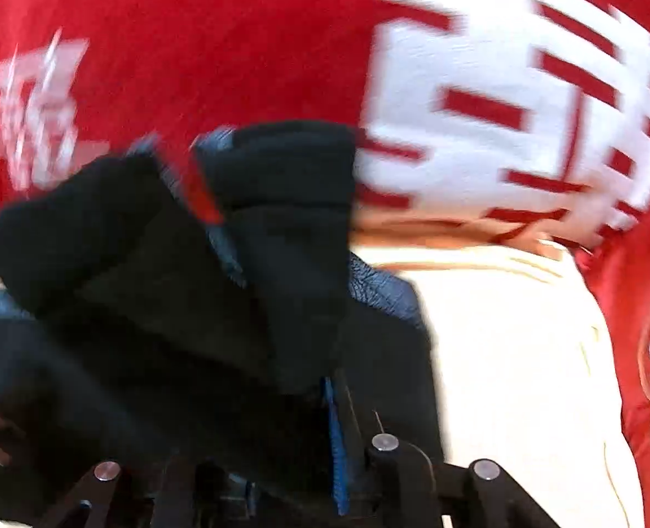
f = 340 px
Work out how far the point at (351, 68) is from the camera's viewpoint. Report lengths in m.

0.194 metres

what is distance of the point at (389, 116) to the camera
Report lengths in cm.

21.3 centimetres

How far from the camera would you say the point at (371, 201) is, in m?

0.257 metres

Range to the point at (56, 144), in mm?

214 millimetres

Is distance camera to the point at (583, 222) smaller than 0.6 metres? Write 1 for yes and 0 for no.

1

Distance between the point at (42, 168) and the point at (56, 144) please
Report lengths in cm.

3.6 centimetres

